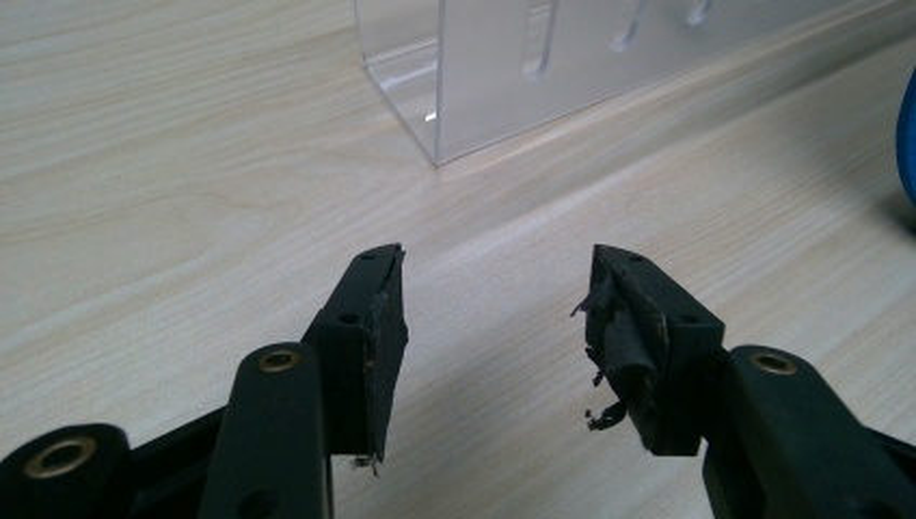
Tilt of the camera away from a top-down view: 31°
